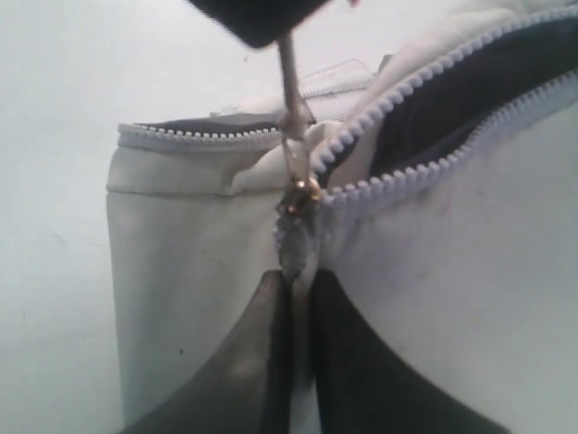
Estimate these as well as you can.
I'd like the distance from the camera to the spot at pixel (x=60, y=313). Answer in cm.
about 21.2 centimeters
In this picture, how far from the camera is the spot at pixel (x=84, y=295)? Answer in cm.
about 21.6 centimeters
How far does the spot at pixel (x=366, y=43) sit from the spot at pixel (x=60, y=313)? Answer in cm.
about 23.7 centimeters
